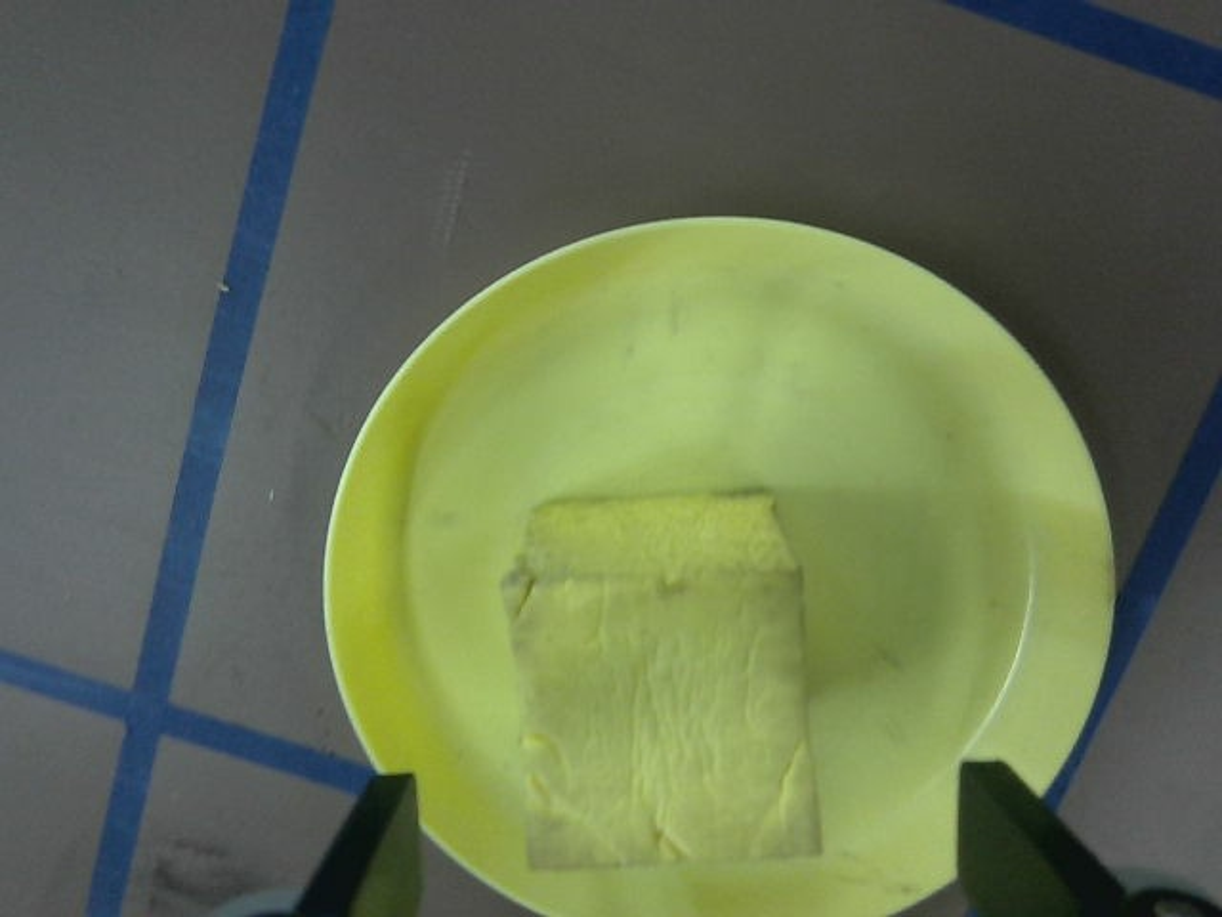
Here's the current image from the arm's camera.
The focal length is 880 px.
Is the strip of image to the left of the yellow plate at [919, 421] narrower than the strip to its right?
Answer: No
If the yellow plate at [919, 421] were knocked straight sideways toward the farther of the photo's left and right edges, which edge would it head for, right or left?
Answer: Left
